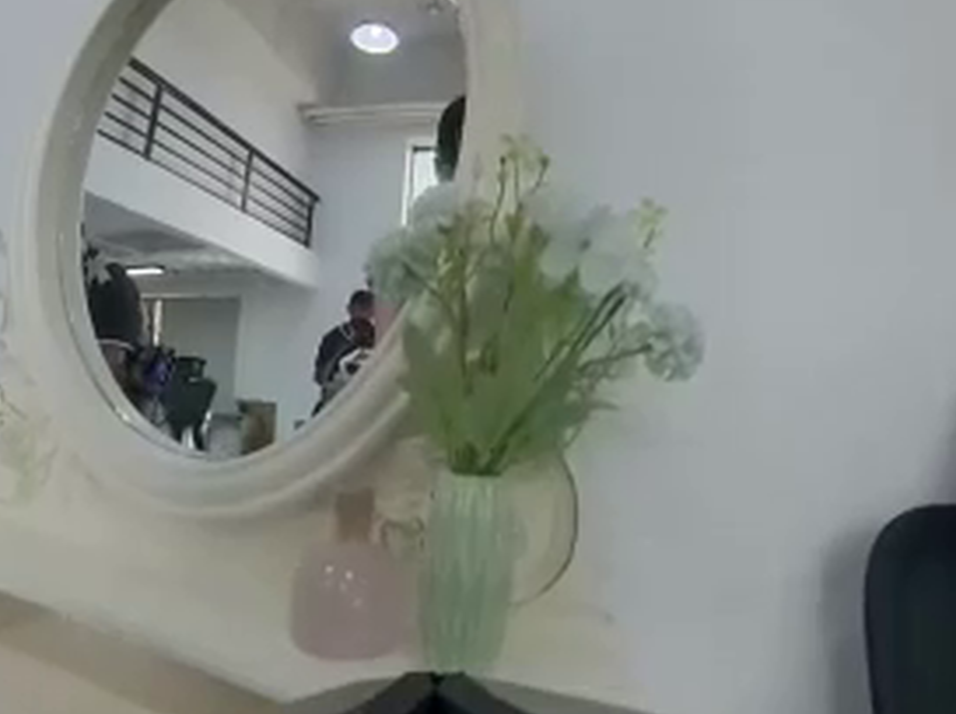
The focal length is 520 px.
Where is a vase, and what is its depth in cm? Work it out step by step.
Location: (474, 537)
Opposite edges: (418, 567), (512, 579)
Span in pixels = √((512 - 418)² + (579 - 567)²) = 95 px
True span ≈ 5.2 cm
Depth = focal length · true span / span in pixels = 520 · 5.2 / 95 = 28.5 cm
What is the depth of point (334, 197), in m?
0.43
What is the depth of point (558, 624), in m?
0.36
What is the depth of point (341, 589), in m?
0.32
